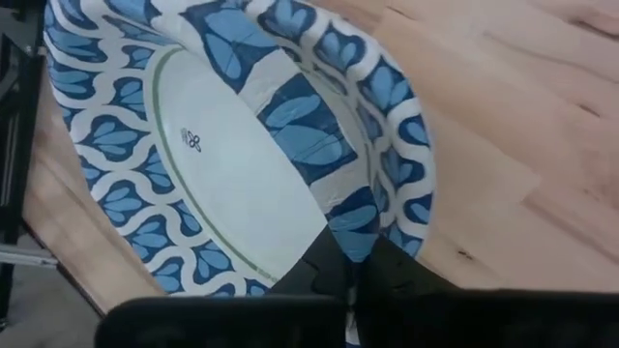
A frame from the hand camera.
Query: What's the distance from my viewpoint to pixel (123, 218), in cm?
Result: 18.5 centimeters from the camera.
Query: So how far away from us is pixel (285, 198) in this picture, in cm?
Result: Close to 15.4 centimeters.
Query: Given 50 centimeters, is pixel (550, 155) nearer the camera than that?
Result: Yep
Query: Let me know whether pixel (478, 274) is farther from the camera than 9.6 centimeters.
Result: Yep
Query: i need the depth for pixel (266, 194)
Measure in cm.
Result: Estimated at 16.0 centimeters.
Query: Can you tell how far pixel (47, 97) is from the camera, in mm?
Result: Looks like 423 millimeters.
